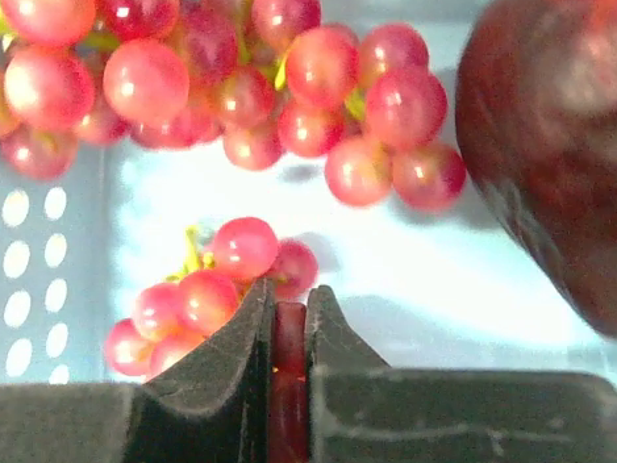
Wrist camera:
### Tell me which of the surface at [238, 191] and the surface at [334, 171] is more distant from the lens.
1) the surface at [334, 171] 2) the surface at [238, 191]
2

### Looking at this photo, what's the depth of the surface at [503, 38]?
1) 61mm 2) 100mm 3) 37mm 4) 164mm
2

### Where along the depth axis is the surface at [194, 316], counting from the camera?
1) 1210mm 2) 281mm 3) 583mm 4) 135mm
4

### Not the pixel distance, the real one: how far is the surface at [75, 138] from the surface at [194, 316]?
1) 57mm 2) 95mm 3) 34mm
1

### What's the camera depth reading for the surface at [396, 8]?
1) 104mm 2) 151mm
2

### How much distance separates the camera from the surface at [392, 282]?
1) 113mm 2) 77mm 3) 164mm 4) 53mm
3

